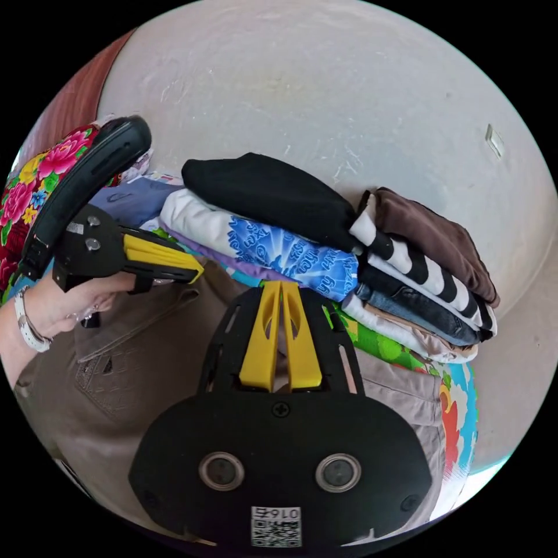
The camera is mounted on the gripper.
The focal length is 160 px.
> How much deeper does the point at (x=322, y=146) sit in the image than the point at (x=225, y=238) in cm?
From the camera, the point at (x=322, y=146) is more distant than the point at (x=225, y=238) by 17.6 centimetres.
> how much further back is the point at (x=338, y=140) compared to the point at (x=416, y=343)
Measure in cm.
From the camera, the point at (x=338, y=140) is more distant than the point at (x=416, y=343) by 11.0 centimetres.
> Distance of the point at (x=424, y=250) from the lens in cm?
The point at (x=424, y=250) has a depth from the camera of 24.6 centimetres.
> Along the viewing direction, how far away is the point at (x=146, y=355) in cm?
Along the camera's viewing axis, the point at (x=146, y=355) is 17.6 centimetres out.
